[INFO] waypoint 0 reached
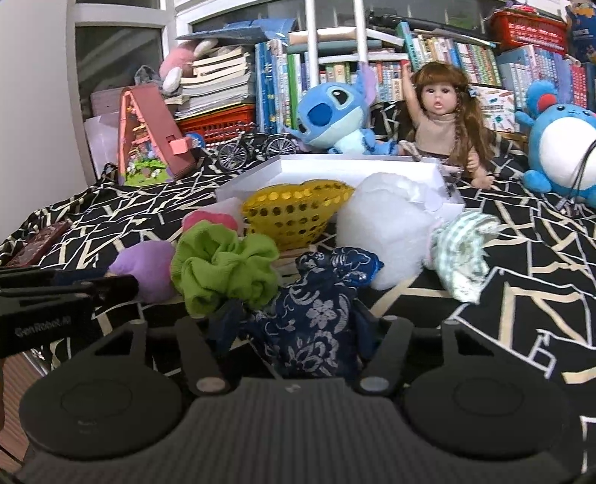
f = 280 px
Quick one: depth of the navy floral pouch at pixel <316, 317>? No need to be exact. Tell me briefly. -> 0.12 m from the camera.
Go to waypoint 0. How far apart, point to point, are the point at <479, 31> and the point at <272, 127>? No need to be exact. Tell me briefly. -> roughly 0.74 m
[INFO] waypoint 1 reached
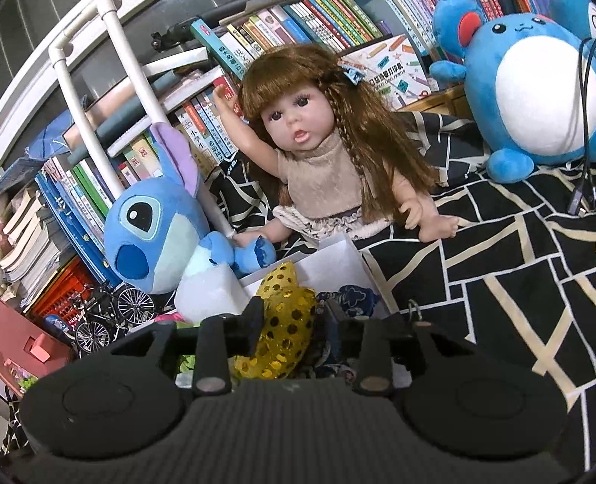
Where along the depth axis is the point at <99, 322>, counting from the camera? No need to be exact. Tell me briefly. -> 0.36 m.
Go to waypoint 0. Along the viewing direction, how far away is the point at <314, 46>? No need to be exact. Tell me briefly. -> Close to 0.50 m.
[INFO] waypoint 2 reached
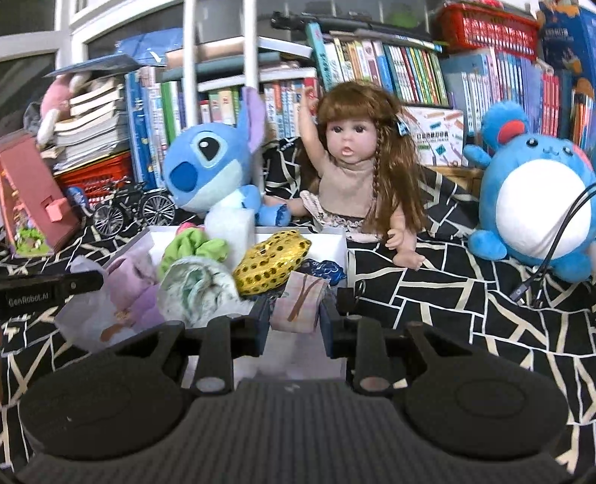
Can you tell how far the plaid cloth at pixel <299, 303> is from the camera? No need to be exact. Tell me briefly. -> About 0.13 m from the camera.
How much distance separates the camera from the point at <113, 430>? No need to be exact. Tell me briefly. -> 0.03 m, roughly.
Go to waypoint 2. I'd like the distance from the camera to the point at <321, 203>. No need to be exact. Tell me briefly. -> That's 0.40 m.
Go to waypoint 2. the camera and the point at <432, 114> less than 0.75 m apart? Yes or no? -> yes
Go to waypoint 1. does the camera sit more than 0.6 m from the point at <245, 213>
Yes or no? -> no
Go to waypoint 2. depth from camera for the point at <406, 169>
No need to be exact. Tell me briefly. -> I'd estimate 0.32 m.
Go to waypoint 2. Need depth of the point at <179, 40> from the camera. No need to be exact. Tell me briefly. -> The depth is 0.49 m.
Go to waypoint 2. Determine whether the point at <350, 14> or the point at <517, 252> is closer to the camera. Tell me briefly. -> It looks like the point at <517, 252> is nearer.
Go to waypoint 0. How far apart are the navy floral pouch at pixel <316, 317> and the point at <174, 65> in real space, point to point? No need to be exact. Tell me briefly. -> About 0.74 m, straight-line.
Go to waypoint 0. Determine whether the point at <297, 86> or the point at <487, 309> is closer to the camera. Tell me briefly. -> The closer one is the point at <487, 309>.
